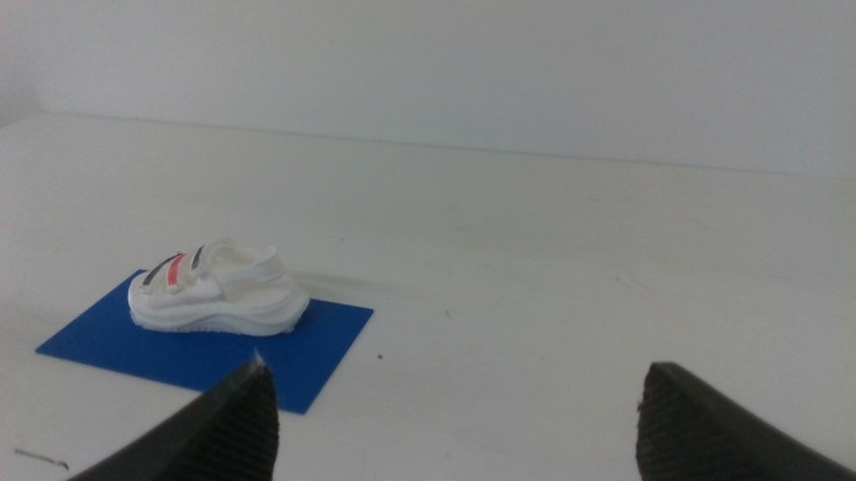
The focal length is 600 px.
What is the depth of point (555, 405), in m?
0.345
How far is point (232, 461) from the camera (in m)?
0.093
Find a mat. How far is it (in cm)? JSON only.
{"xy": [201, 349], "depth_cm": 38.4}
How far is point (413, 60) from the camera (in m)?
0.633
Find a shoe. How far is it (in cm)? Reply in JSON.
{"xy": [214, 289], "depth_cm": 37.6}
